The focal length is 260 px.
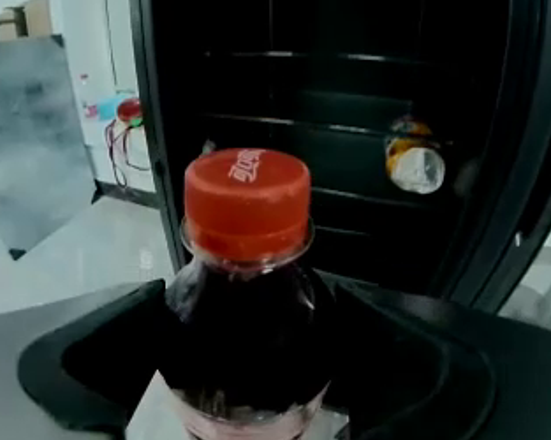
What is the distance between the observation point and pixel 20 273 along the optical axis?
74.9cm

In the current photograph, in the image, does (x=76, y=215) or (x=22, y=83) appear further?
(x=76, y=215)

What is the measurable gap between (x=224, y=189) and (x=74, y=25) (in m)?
1.300

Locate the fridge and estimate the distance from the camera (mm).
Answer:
(323, 30), 392 mm

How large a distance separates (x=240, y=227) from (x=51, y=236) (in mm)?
1237

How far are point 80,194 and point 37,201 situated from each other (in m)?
0.217

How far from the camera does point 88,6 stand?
73.9cm

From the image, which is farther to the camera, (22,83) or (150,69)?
(22,83)

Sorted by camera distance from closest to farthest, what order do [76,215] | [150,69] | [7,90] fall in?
[150,69]
[7,90]
[76,215]

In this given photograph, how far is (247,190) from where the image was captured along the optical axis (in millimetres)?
74

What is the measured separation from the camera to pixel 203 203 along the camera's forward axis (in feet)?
0.253

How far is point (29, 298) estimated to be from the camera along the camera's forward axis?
679mm

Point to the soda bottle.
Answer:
(243, 312)

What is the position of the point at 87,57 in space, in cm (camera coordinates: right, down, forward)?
(-83.3, -67.7, 84.2)

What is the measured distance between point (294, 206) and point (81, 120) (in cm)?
128.5

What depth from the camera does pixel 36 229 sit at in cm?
85.8

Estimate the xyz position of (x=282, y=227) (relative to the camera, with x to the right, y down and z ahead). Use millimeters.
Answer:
(2, 2, 80)

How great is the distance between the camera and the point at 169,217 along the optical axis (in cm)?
34.9

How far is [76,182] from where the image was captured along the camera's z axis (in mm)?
1006
